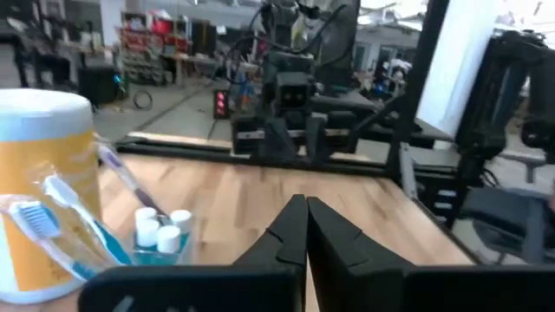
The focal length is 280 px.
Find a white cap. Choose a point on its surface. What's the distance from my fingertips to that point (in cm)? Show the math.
Where the fingertips would meet: pixel (306, 208), depth ≈ 11.0 cm
White cap: pixel (168, 235), depth ≈ 28.8 cm
Ahead = object depth - fingertip depth = 28.8 - 11.0 = 17.8 cm
Right of the fingertips ≈ -12.5 cm
Down from the fingertips ≈ 6.0 cm
Straight-line distance = sqrt(ahead^2 + right^2 + down^2) = sqrt(17.8^2 + (-12.5)^2 + 6.0^2) = 22.6 cm
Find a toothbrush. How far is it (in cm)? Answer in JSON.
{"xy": [58, 190], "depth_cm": 23.9}
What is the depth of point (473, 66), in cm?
334.6
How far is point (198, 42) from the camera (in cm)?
444.8
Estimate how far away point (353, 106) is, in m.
1.042
